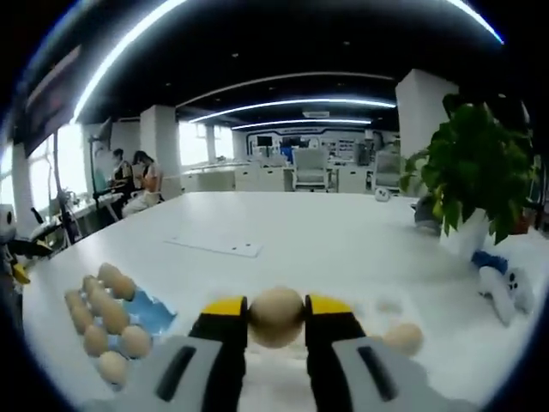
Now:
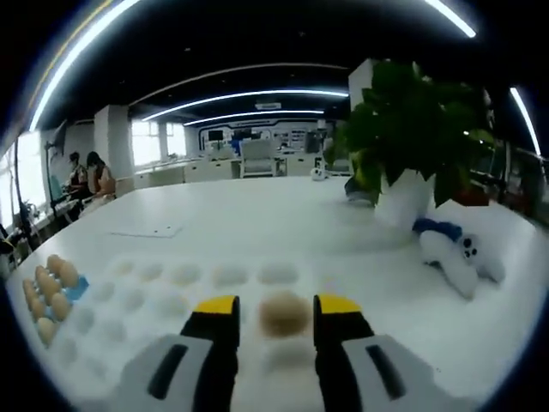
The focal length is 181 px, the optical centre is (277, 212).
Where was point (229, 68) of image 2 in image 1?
[277, 75]
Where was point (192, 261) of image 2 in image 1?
[288, 287]
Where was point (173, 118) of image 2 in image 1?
[221, 122]
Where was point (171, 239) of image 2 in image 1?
[253, 258]
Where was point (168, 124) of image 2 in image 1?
[216, 127]
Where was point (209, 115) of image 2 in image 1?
[257, 120]
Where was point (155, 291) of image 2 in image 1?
hidden
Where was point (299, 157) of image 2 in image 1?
[352, 170]
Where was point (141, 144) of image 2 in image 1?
[189, 145]
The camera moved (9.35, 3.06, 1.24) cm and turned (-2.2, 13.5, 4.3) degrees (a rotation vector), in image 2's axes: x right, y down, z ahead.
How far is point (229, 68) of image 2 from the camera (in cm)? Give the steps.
In image 1: (277, 75)
Lens distortion: too large to triangulate
Depth by eye ≈ 265.2 cm
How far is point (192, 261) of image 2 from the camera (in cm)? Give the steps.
In image 1: (288, 287)
Lens distortion: too large to triangulate
Depth by eye ≈ 24.8 cm
